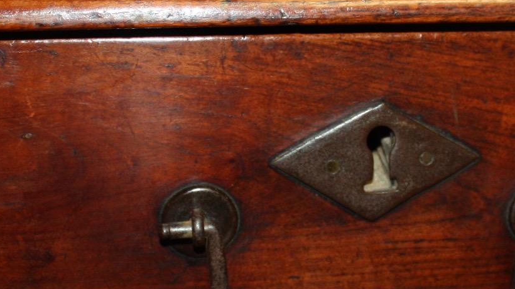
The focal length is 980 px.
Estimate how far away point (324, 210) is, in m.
0.294
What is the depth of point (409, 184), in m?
0.290
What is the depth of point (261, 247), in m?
0.295
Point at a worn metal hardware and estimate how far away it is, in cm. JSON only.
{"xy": [221, 225], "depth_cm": 28.8}
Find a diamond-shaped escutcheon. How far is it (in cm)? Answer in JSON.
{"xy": [374, 160], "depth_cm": 29.8}
